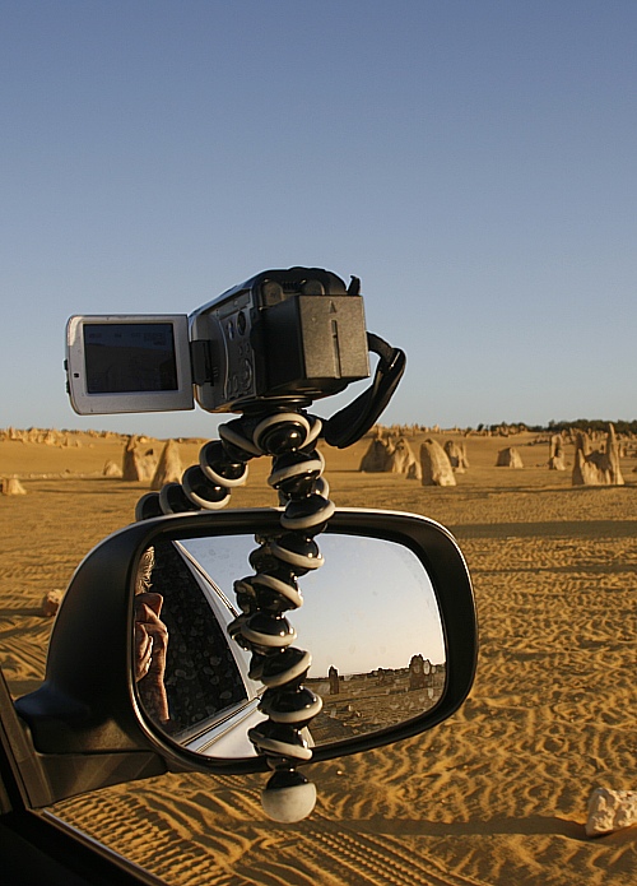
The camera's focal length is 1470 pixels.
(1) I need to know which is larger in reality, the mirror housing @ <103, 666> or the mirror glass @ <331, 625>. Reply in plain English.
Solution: That would be the mirror housing.
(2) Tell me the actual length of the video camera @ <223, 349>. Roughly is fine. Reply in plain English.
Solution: Probably 159mm.
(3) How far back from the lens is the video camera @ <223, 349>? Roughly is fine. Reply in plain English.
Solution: Looks like 805mm.
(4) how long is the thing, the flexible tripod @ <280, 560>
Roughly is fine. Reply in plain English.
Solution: I make the flexible tripod @ <280, 560> about 219mm.
